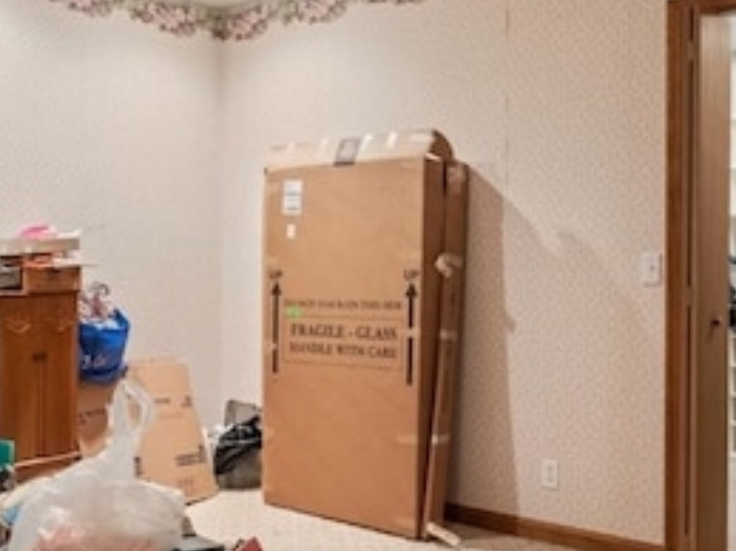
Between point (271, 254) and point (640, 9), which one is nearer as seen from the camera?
point (640, 9)

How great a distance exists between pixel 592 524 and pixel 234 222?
2.51 meters

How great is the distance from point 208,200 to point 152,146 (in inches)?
18.9

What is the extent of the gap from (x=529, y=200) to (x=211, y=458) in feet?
7.02

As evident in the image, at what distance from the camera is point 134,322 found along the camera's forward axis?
4757mm

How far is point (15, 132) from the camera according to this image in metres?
4.16

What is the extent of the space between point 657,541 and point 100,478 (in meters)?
2.58

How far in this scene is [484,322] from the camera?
4.12m

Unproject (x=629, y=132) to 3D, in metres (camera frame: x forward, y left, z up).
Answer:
(3.71, -1.03, 0.57)

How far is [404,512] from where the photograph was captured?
12.9 feet

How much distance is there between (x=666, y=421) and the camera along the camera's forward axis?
355 cm

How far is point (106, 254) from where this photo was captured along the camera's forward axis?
4607mm

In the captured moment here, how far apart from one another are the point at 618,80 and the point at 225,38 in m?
2.36

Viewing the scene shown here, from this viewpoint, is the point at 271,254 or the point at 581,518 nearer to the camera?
the point at 581,518

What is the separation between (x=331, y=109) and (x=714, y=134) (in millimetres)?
1896

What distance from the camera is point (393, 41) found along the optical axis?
174 inches

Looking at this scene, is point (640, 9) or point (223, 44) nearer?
point (640, 9)

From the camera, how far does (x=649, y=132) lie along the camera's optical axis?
12.0 ft

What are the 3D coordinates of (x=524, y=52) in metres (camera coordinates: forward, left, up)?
(3.99, -0.66, 0.96)

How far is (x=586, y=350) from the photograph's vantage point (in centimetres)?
381

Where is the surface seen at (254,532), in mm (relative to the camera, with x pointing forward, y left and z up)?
(3985, 510, -1141)
